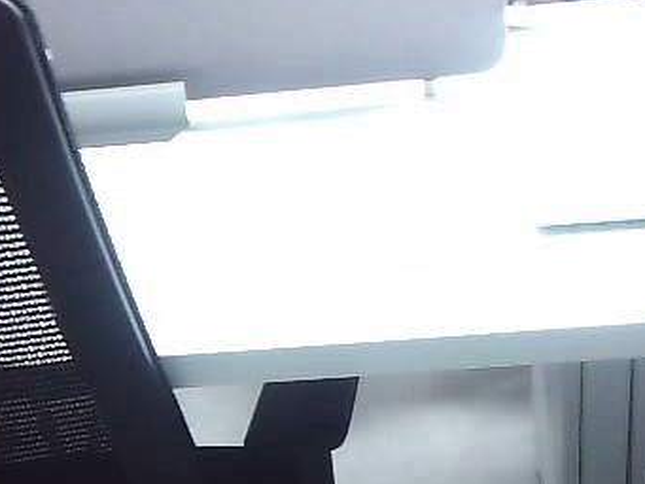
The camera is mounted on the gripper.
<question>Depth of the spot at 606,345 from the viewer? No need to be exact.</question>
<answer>51 centimeters</answer>
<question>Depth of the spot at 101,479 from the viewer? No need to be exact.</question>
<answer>55 centimeters</answer>
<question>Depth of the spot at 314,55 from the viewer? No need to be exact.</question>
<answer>116 centimeters</answer>
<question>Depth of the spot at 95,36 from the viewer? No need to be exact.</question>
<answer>118 centimeters</answer>
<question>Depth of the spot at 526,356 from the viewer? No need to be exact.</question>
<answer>52 centimeters</answer>
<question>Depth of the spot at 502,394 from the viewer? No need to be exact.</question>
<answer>184 centimeters</answer>
